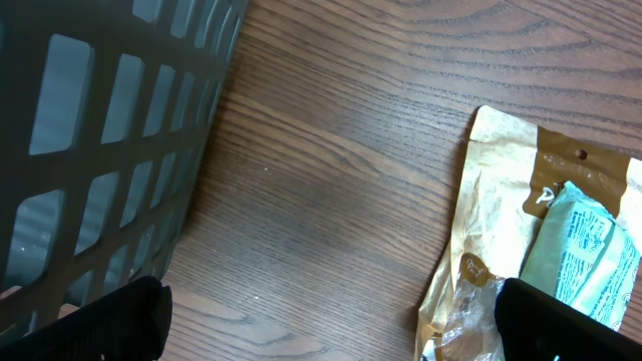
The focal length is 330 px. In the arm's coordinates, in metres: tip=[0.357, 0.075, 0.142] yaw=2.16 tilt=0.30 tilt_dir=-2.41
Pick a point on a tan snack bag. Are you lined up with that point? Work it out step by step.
Tan snack bag: at (525, 158)
Spot straight below the gripper: (330, 193)
Gap right in the image ≈ 0.129 m
Gap up in the image ≈ 0.029 m
Image right, in the arm's axes = (cos(yaw), sin(yaw)) = (cos(2.16), sin(2.16)) = (-0.556, 0.831)
Image up, in the arm's axes = (-sin(yaw), cos(yaw)) = (-0.831, -0.556)
Move = gap right × image right + gap up × image up = 0.129 × (-0.556, 0.831) + 0.029 × (-0.831, -0.556) = (-0.096, 0.091) m
Target = tip + move = (0.357, 0.075) + (-0.096, 0.091) = (0.261, 0.166) m
Distance to move = √((-0.096)² + 0.091²) = 0.132 m
Lined up (within 0.02 m)? 0.132 ≥ 0.02, so no
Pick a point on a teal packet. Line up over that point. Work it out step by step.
Teal packet: at (580, 267)
Spot straight below the gripper: (330, 193)
Gap right in the image ≈ 0.151 m
Gap up in the image ≈ -0.032 m
Image right, in the arm's axes = (cos(yaw), sin(yaw)) = (cos(2.16), sin(2.16)) = (-0.556, 0.831)
Image up, in the arm's axes = (-sin(yaw), cos(yaw)) = (-0.831, -0.556)
Move = gap right × image right + gap up × image up = 0.151 × (-0.556, 0.831) + (-0.032) × (-0.831, -0.556) = (-0.057, 0.143) m
Target = tip + move = (0.357, 0.075) + (-0.057, 0.143) = (0.300, 0.218) m
Distance to move = √((-0.057)² + 0.143²) = 0.154 m
Lined up before moving (within 0.02 m)? 0.154 ≥ 0.02, so no
